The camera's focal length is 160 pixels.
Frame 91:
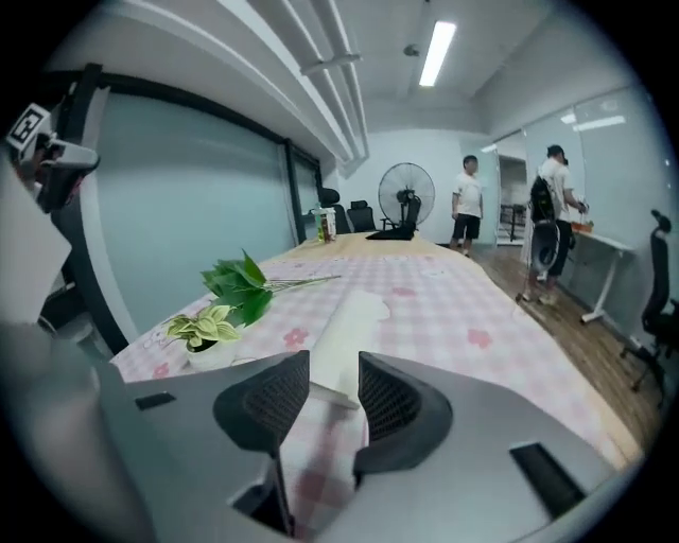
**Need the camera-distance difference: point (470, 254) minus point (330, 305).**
~223.1 centimetres.

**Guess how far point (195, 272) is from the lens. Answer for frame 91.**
~69.6 centimetres.

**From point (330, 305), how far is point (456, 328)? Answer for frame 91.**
~20.3 centimetres.

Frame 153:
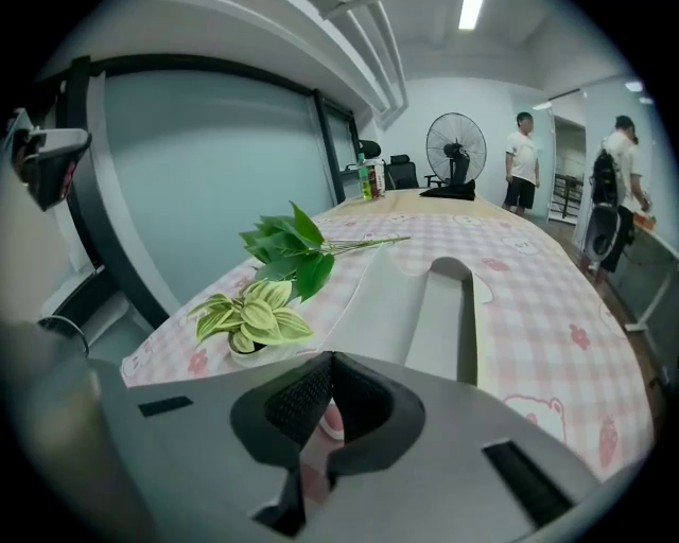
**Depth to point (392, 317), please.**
~16.4 centimetres.

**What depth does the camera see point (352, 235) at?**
~37.7 centimetres.

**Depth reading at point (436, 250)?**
~25.0 centimetres.

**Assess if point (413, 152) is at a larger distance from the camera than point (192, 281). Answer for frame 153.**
Yes.

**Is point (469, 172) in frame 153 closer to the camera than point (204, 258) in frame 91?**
No.

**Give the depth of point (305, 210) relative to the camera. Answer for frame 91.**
~190.1 centimetres.

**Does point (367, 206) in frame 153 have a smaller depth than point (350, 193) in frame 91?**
Yes.

